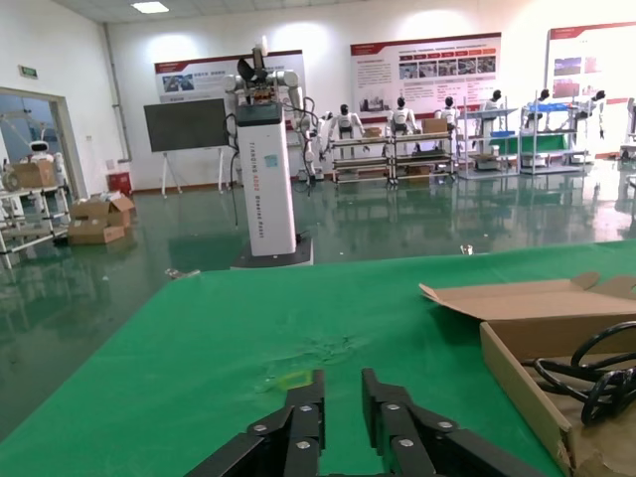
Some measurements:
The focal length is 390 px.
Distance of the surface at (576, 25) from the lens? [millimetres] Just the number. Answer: 6074
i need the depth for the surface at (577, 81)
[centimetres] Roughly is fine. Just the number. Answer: 618
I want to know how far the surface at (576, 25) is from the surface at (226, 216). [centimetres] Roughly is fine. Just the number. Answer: 618
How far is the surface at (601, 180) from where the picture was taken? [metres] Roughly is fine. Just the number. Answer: 5.15
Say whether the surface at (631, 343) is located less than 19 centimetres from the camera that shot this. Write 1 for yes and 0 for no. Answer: 0
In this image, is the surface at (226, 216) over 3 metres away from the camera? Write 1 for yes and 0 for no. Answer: 1
